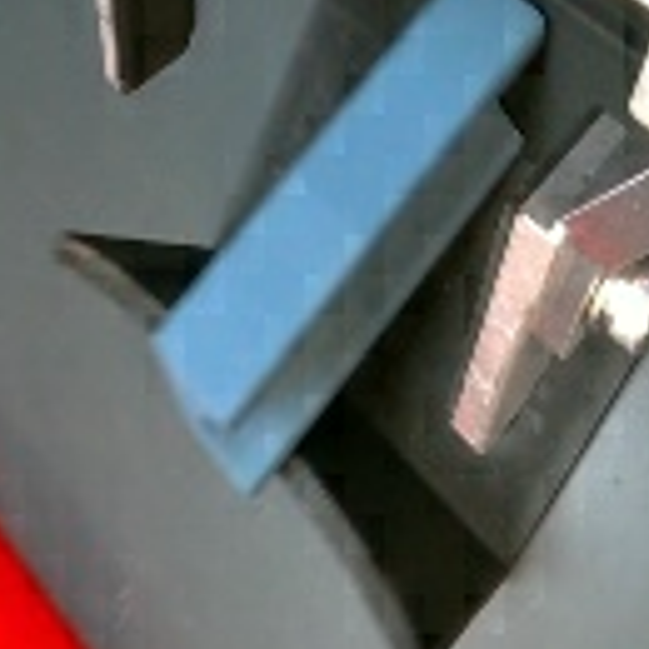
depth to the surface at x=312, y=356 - 18.4 cm.
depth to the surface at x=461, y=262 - 22.2 cm.
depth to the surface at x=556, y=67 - 19.1 cm.
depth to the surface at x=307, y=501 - 18.6 cm.
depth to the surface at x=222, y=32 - 26.4 cm.
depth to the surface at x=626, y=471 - 21.1 cm.
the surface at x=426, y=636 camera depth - 16.6 cm.
